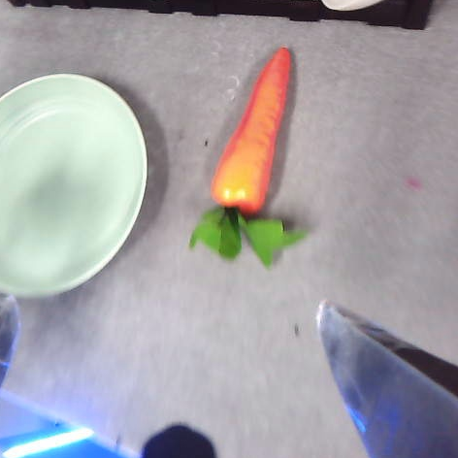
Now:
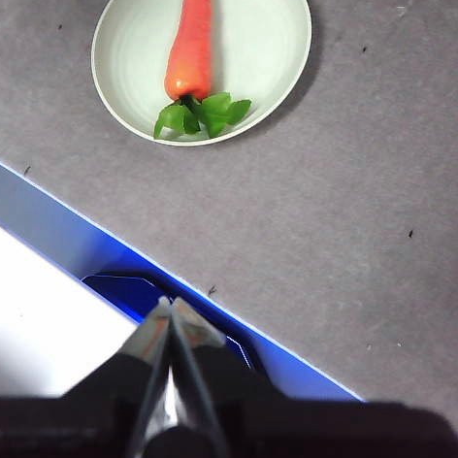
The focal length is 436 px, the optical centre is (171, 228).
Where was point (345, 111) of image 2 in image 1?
[203, 211]
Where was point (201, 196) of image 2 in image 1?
[88, 333]
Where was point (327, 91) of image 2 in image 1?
[182, 194]
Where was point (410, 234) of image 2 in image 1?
[296, 329]
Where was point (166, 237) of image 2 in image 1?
[64, 386]
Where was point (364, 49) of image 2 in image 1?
[206, 143]
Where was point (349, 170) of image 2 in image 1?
[221, 272]
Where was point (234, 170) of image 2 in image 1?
[113, 297]
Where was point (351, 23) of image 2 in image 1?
[188, 119]
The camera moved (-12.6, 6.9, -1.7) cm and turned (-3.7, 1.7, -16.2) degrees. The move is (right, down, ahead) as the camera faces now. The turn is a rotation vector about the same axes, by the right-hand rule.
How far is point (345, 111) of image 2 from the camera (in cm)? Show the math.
Same point in image 1: (203, 211)
Lens distortion: small
Without the rotation = (203, 211) rotated by (3.7, -1.7, 16.2) degrees = (198, 191)
Parallax in x = 198 - 345 = -147 px
Pixels from centre = 198 - 171 = 27 px
Depth = (focal length × move right - pixels from centre × move ahead) / parallax = (436 × (-12.6) - 27 × (-1.7)) / (-147) = (-5493.6 - (-45.9)) / (-147) = -5447.7 / (-147) = 37.1 cm
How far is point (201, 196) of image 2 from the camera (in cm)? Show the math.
Same point in image 1: (88, 333)
Lens distortion: small
Without the rotation = (88, 333) rotated by (3.7, -1.7, 16.2) degrees = (54, 276)
Parallax in x = 54 - 201 = -147 px
Pixels from centre = 54 - 171 = -117 px
Depth = (focal length × move right - pixels from centre × move ahead) / parallax = (436 × (-12.6) - (-117) × (-1.7)) / (-147) = (-5493.6 - 198.9) / (-147) = -5692.5 / (-147) = 38.7 cm
